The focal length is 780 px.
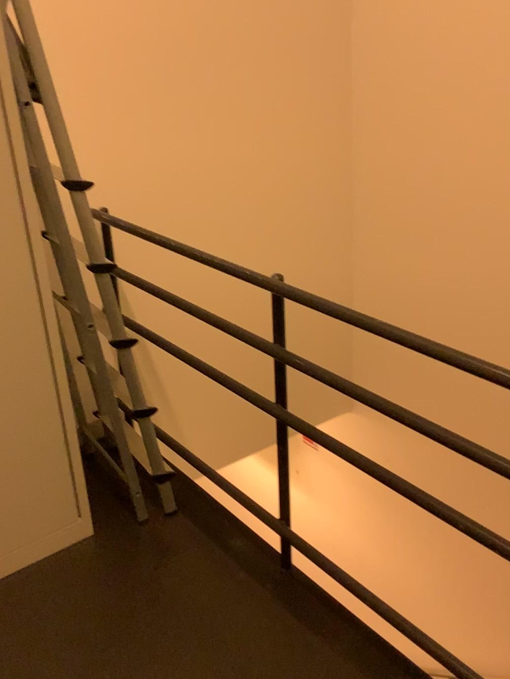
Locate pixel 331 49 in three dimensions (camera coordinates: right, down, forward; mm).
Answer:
(307, -1167, 3124)

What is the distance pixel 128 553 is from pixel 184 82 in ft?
5.30

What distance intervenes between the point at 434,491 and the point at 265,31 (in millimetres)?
1902

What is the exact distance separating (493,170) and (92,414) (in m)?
1.61

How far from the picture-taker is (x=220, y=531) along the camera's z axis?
8.01 feet

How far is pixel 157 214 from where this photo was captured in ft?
9.44

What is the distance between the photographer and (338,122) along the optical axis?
3266 mm

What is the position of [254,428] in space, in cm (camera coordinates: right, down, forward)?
(-1, 41, 360)

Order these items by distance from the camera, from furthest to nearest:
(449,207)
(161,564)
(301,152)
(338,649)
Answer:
(301,152)
(449,207)
(161,564)
(338,649)

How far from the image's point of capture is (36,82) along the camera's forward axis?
1929mm

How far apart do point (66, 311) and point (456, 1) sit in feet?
5.55

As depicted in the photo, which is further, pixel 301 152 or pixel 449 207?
pixel 301 152

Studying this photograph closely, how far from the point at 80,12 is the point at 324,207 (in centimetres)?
135

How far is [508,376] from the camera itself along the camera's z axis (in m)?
1.42

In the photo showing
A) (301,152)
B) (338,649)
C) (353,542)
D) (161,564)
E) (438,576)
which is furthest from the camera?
(353,542)

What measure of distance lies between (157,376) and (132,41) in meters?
1.28

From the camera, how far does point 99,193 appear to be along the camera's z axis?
269 centimetres

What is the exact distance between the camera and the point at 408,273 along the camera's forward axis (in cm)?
325

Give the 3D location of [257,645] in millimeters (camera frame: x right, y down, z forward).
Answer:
(6, 777, 2019)

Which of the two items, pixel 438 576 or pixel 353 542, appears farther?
pixel 353 542

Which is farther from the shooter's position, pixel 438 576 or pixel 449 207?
pixel 438 576

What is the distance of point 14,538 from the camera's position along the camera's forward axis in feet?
7.53

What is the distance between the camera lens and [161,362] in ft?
10.1
